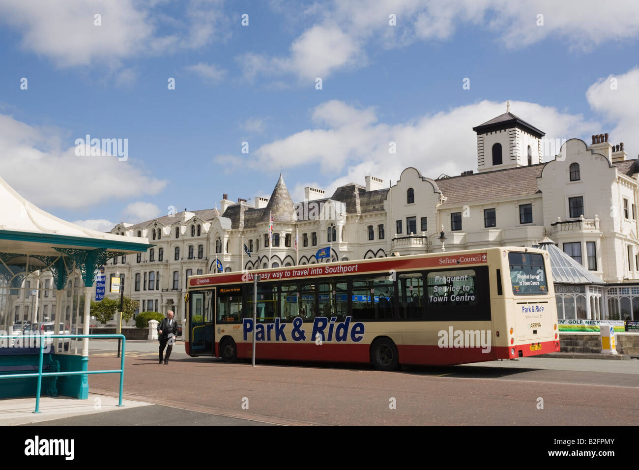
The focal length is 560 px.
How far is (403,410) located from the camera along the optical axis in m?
8.90

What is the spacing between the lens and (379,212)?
167 feet

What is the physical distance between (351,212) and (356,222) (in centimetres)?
123

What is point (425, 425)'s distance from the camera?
767 centimetres

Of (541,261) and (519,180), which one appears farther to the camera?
(519,180)

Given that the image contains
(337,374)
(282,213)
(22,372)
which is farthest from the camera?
(282,213)

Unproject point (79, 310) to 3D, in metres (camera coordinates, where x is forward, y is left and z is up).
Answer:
(11.02, 4.72, -1.49)

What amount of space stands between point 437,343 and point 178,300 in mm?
53193

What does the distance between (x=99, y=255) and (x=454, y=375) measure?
9.26m

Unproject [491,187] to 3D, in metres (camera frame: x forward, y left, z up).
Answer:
(44.72, -13.75, 3.83)

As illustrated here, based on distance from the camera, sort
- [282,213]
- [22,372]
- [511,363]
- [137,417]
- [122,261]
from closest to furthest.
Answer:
[137,417] → [22,372] → [511,363] → [282,213] → [122,261]

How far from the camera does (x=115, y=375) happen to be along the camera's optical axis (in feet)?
50.7

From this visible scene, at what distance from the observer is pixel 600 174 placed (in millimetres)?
38125

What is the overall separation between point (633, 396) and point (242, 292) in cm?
1257

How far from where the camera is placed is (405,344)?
15.3 meters

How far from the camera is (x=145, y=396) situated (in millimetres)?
11055

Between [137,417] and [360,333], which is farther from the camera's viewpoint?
[360,333]

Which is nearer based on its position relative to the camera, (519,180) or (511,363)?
(511,363)

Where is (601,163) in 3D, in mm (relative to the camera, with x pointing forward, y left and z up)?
(38156, -19279, 4849)

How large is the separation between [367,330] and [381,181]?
138 ft

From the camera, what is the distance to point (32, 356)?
34.1 ft

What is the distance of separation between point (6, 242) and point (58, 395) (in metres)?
3.10

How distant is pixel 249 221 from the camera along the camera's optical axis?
204 ft
